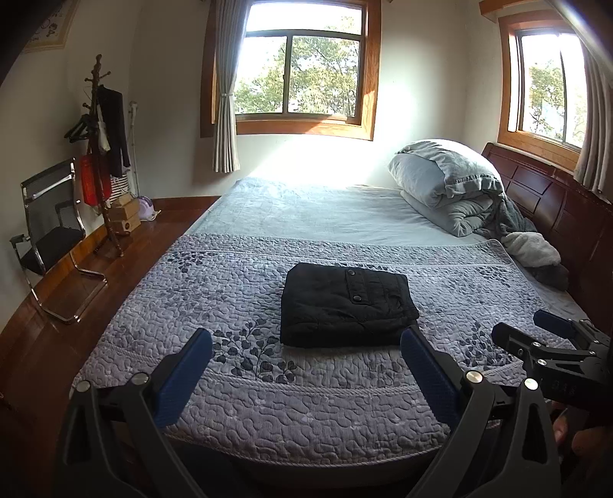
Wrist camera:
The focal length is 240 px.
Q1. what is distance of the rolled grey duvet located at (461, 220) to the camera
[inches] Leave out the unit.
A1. 41.4

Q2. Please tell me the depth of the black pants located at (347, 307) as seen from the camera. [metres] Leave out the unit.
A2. 0.501

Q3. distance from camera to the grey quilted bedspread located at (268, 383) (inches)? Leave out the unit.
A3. 16.1

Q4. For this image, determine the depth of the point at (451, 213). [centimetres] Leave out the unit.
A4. 105.9

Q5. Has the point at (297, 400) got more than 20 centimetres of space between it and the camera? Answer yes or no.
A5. yes

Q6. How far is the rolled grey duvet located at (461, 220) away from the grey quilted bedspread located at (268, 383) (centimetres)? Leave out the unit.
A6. 119.8

